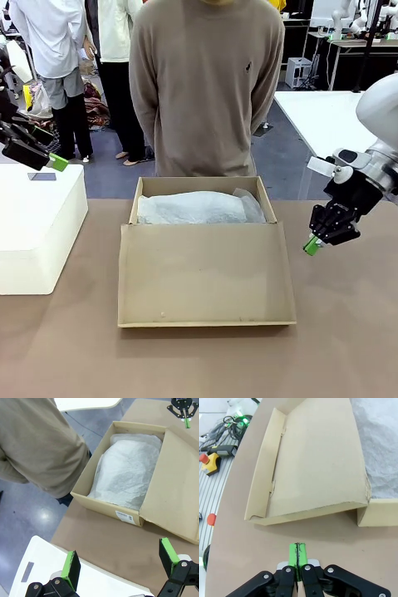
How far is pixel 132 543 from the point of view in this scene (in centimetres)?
43.8

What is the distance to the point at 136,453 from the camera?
18.55 inches

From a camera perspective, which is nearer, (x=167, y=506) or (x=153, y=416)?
(x=167, y=506)

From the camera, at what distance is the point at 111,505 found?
1.254 feet

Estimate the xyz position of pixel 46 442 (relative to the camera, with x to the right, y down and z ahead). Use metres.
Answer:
(-0.200, -0.203, 0.513)

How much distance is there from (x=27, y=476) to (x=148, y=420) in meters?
0.615

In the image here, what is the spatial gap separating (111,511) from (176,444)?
0.998 feet

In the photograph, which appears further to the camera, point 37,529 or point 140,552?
point 37,529

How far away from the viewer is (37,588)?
7.9 cm

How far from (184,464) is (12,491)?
249.8 centimetres

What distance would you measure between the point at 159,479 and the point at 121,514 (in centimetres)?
14.2

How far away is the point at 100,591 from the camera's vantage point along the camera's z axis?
1.307 ft

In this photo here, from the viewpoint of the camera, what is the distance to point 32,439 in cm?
46.7

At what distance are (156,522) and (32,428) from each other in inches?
19.32

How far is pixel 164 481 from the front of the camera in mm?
382

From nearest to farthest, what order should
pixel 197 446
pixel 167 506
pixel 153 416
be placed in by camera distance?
pixel 167 506 → pixel 197 446 → pixel 153 416

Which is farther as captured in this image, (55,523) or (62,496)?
(55,523)

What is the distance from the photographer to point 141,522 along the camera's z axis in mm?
418

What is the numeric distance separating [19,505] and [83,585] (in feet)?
6.441

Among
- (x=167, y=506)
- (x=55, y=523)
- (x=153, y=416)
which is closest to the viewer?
(x=167, y=506)

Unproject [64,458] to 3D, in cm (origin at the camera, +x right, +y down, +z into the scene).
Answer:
(-14.9, -16.2, 60.6)

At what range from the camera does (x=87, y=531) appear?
0.501 m

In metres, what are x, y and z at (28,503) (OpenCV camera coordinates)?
(-0.993, 0.081, 1.956)
